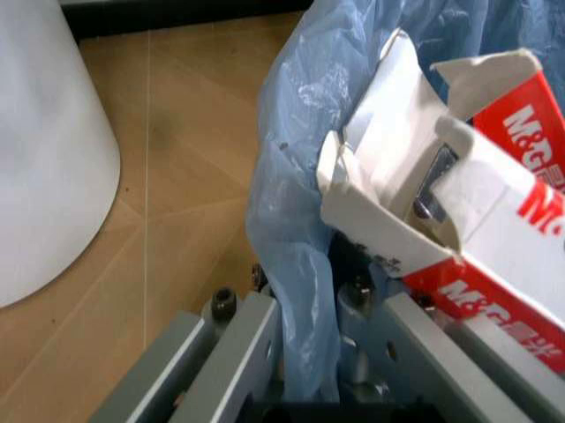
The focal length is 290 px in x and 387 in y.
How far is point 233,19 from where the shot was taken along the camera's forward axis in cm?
76.8

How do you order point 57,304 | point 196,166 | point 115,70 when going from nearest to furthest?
1. point 57,304
2. point 196,166
3. point 115,70

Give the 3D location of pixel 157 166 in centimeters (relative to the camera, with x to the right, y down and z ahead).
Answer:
(-24.1, -7.0, 56.1)

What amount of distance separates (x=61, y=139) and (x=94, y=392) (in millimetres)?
266

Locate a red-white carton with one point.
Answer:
(494,255)

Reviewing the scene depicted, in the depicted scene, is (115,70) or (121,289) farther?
(115,70)

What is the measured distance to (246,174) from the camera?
563 millimetres

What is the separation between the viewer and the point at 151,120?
0.610 m

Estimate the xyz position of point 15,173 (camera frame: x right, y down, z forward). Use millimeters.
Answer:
(-315, -36, 338)

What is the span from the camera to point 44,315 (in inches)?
17.15

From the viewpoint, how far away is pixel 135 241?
494mm

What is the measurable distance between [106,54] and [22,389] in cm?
56.5

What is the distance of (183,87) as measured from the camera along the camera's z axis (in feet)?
2.152

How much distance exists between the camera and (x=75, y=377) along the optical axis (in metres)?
0.404

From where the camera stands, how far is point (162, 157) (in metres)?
0.571

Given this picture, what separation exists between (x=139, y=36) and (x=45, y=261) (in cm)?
49.4

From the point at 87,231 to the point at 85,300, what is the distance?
0.084m
